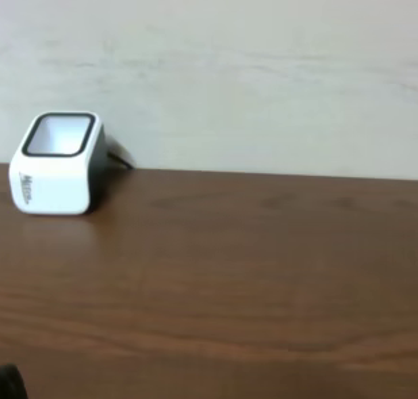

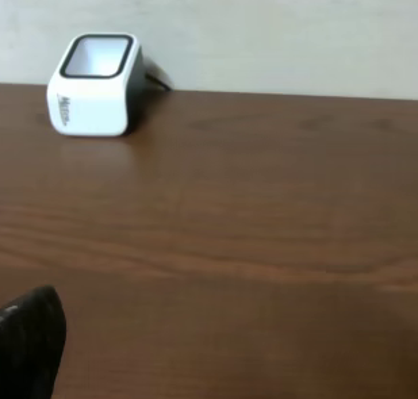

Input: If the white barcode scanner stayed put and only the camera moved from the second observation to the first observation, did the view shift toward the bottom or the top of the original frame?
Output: the top
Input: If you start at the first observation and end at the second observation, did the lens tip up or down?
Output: down
